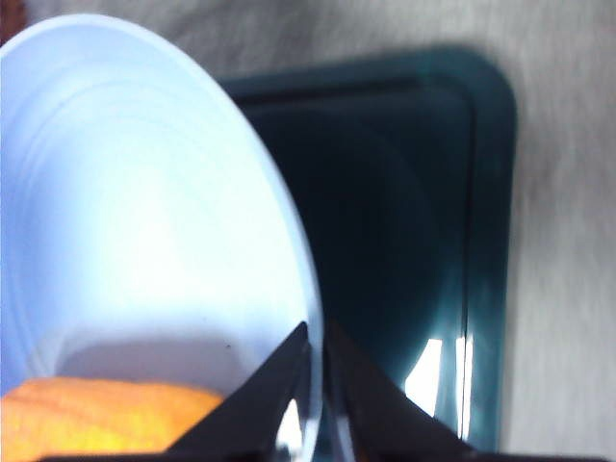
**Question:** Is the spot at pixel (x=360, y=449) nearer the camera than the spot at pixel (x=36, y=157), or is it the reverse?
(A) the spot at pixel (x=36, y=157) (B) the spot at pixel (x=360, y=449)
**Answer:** B

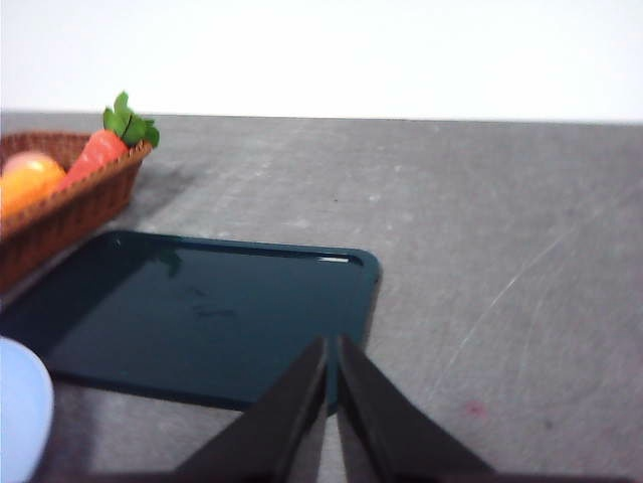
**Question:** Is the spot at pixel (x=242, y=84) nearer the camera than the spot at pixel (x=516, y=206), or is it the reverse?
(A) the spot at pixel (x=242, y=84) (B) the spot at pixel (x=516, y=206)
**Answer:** B

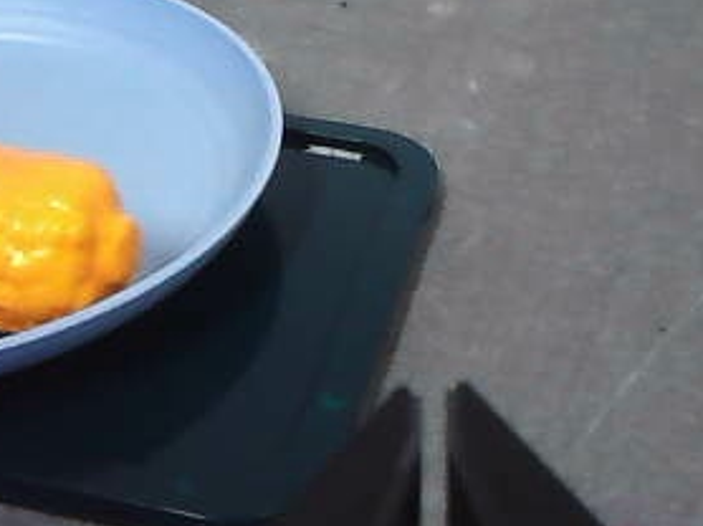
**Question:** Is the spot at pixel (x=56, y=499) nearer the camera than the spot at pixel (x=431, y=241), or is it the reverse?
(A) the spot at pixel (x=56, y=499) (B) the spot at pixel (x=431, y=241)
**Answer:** A

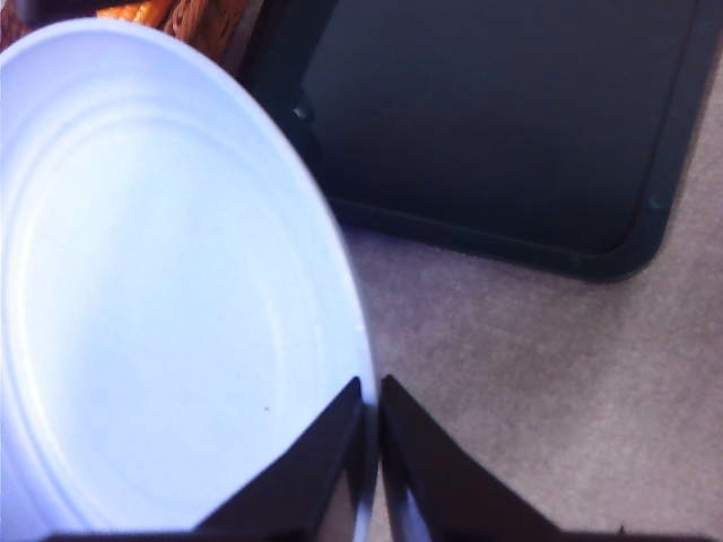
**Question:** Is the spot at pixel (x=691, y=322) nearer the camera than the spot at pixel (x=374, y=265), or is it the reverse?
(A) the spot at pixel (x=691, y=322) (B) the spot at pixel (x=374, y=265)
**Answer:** A

